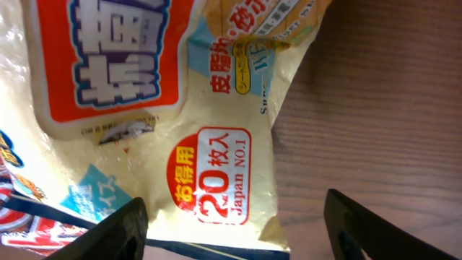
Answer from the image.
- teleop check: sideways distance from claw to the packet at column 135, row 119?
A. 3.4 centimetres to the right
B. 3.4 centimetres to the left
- B
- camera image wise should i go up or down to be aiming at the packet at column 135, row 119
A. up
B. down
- A
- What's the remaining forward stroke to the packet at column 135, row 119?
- 0.6 centimetres
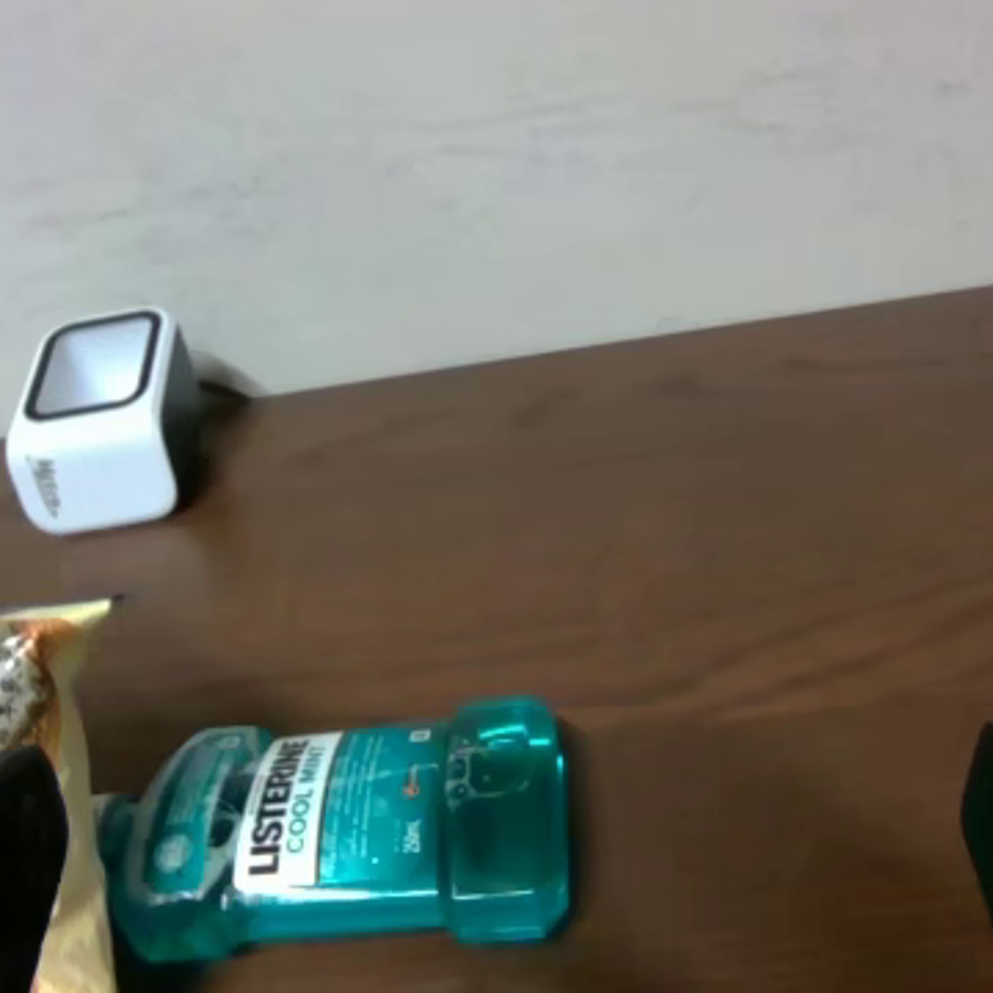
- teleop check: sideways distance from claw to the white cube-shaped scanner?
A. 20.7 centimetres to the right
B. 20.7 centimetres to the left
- B
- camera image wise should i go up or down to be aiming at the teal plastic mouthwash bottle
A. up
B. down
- B
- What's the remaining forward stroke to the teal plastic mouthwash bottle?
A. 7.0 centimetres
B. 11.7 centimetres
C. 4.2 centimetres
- B
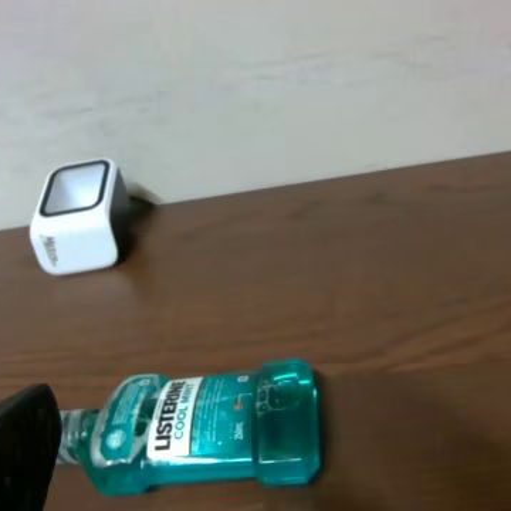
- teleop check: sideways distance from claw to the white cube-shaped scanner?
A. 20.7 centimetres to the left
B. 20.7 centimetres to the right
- A
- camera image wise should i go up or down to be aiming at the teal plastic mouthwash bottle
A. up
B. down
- B
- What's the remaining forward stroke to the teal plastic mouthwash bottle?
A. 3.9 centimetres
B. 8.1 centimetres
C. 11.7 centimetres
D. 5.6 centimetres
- C
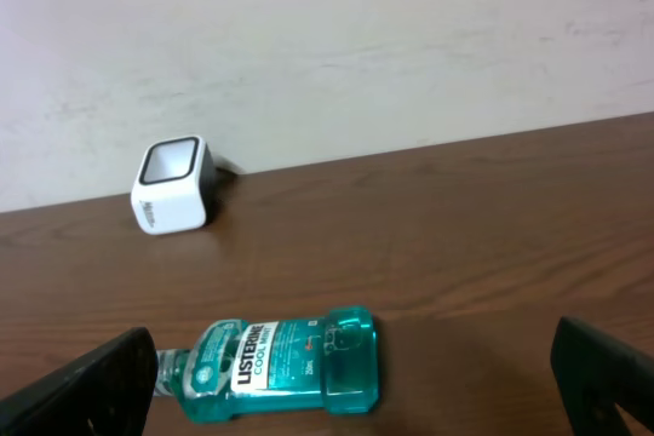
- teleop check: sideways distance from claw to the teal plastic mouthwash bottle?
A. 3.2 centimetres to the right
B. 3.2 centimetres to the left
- B
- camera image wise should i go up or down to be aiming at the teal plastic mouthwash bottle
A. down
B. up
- A
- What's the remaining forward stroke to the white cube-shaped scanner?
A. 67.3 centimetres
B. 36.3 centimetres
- B
